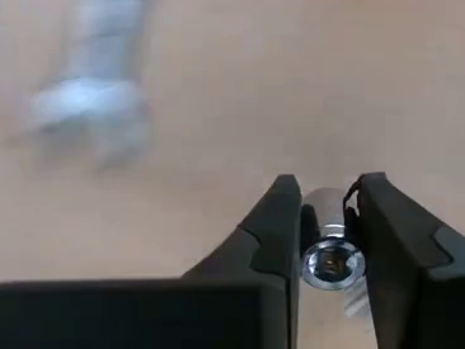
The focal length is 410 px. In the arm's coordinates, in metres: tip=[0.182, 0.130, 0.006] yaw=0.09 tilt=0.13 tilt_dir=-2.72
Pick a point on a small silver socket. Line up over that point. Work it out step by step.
Small silver socket: pixel (332, 254)
Where the gripper would land: (330, 192)
Error right in the picture ≈ 0.002 m
Error up in the picture ≈ -0.001 m
Picture right, in the arm's axes = (cos(yaw), sin(yaw)) = (cos(0.09), sin(0.09)) = (0.996, 0.090)
Picture up, in the arm's axes = (-sin(yaw), cos(yaw)) = (-0.090, 0.996)
Move = error right · picture right + error up · picture up = 0.002 · (0.996, 0.090) + (-0.001) · (-0.090, 0.996) = (0.002, -0.001) m
Goal = tip + move = (0.182, 0.130) + (0.002, -0.001) = (0.184, 0.129) m
Length of the move = √(0.002² + (-0.001)²) = 0.002 m
Lined up to begin with (within 0.02 m)? 0.002 < 0.02, so yes
